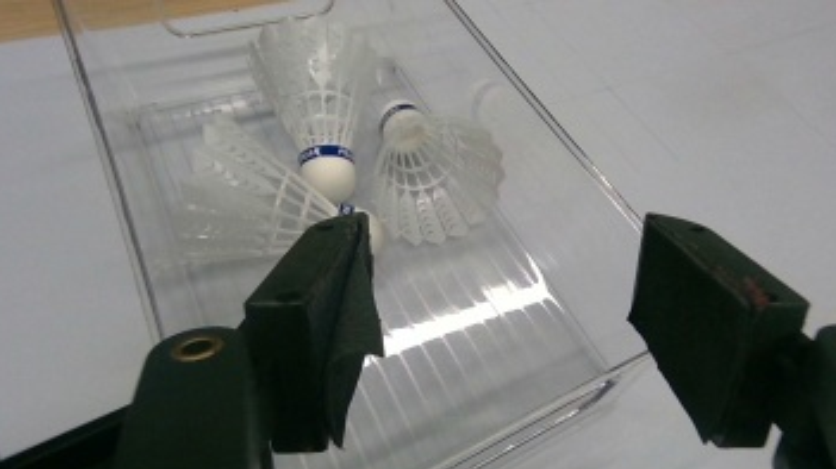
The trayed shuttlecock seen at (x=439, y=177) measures 61 millimetres across.
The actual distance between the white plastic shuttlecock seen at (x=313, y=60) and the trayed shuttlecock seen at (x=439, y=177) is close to 79 millimetres.
